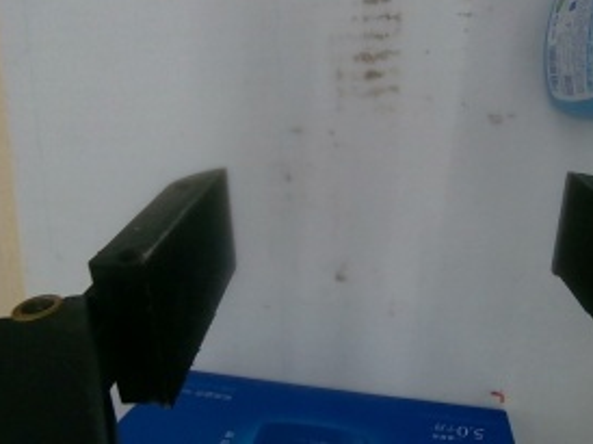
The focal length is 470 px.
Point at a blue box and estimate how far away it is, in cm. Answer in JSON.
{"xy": [232, 410], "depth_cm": 30.5}
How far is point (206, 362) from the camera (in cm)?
34.4
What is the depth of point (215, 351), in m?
0.341
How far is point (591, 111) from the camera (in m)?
0.220
